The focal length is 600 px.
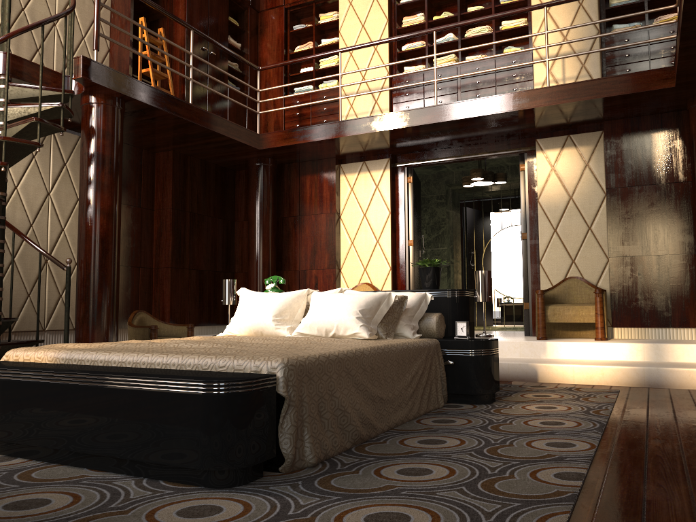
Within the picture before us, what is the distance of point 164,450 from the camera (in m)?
1.85

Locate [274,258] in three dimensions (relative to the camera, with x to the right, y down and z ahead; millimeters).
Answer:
(-800, -26, 6604)

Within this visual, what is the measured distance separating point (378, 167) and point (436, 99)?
3.89 feet

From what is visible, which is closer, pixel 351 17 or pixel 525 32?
pixel 525 32

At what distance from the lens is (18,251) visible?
4.94 metres

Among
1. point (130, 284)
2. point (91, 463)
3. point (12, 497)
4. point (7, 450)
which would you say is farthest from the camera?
point (130, 284)

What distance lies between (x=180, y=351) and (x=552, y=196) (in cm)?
427

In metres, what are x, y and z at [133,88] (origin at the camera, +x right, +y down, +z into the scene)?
(-1.69, -1.35, 4.74)

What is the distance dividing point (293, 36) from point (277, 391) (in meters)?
6.25

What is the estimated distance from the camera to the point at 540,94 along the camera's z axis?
5.00 m

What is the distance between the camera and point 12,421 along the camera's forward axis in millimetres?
2180

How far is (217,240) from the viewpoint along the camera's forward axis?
683 centimetres

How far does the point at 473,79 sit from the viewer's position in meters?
6.10

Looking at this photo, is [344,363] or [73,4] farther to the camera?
[73,4]

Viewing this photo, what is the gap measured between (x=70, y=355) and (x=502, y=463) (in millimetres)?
1719

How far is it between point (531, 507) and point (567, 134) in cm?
468

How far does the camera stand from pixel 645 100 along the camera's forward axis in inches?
191

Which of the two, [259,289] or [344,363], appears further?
[259,289]

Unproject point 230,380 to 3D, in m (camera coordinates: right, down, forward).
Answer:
(-0.35, 0.36, 1.81)

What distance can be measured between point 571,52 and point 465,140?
124cm

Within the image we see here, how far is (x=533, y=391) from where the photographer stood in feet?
12.8

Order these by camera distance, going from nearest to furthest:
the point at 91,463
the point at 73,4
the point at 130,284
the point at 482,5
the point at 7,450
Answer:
the point at 91,463 < the point at 7,450 < the point at 73,4 < the point at 130,284 < the point at 482,5

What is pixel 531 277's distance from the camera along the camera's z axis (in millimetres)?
5776
